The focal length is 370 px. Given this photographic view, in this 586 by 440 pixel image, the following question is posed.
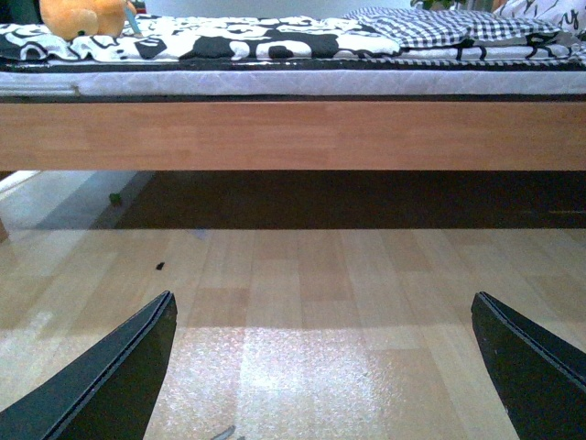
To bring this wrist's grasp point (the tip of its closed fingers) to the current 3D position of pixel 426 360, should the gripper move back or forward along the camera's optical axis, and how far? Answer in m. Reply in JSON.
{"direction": "forward", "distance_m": 0.632}

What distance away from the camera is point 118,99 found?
0.85 m

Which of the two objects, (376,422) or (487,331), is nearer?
(487,331)

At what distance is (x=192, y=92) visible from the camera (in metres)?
0.84

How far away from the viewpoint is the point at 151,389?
8.7 cm

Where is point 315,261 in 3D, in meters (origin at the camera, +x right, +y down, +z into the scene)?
(0.062, 0.105, 1.016)

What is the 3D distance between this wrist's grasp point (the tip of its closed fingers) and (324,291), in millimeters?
836

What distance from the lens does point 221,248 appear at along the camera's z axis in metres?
1.06

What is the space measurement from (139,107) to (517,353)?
90.3 cm

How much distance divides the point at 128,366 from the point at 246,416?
2.060ft

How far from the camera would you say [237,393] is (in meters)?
0.67

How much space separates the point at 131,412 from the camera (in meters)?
0.08

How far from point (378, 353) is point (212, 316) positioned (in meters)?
0.38

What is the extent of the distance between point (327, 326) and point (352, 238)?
0.35 meters

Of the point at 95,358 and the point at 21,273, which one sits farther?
the point at 21,273

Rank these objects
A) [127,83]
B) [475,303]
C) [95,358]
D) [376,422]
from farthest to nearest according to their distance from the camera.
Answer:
[127,83] > [376,422] > [475,303] > [95,358]

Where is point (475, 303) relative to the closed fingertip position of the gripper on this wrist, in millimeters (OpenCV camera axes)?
(43, 0, 0)

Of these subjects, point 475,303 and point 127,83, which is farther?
point 127,83

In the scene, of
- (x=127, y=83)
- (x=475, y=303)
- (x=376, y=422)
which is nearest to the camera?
(x=475, y=303)

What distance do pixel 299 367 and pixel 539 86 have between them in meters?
0.85

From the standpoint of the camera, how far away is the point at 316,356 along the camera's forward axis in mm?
748

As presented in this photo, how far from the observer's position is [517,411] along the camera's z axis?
8.4 centimetres

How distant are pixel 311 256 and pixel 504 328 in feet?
3.12

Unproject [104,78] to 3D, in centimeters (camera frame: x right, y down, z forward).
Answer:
(-42.9, -33.1, 82.4)

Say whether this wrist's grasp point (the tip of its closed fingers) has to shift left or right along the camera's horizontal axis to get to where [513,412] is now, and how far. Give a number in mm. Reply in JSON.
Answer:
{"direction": "right", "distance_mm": 45}

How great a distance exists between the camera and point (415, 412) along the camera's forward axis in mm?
631

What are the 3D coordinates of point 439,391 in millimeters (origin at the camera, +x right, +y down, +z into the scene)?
(268, 309, 665)
